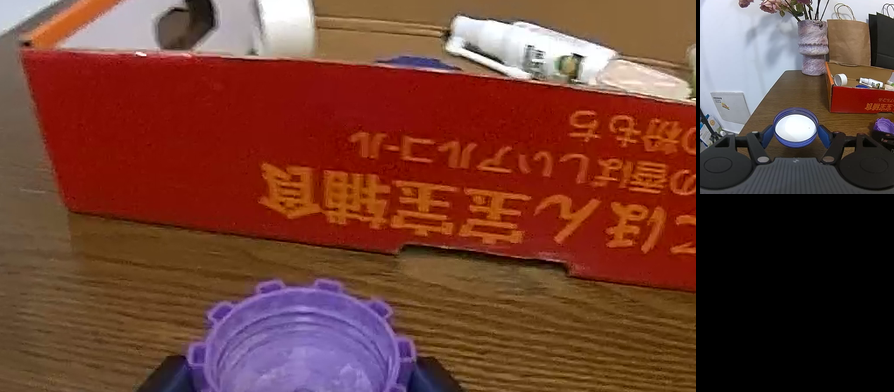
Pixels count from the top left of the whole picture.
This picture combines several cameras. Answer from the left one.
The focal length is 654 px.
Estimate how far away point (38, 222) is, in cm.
24.8
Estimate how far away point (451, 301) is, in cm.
20.4
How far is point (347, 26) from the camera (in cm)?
40.6
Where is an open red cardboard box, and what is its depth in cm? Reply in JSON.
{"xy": [477, 191], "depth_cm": 19.6}
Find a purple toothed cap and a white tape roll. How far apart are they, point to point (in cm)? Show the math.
Purple toothed cap: pixel (306, 389), depth ≈ 14.7 cm
White tape roll: pixel (285, 20), depth ≈ 32.3 cm
Offset in the image plane ≈ 14.1 cm
Depth offset = 32.3 − 14.7 = 17.6 cm
Total distance = √(offset in the image plane² + depth offset²) = √(14.1² + 17.6²) = 22.6 cm
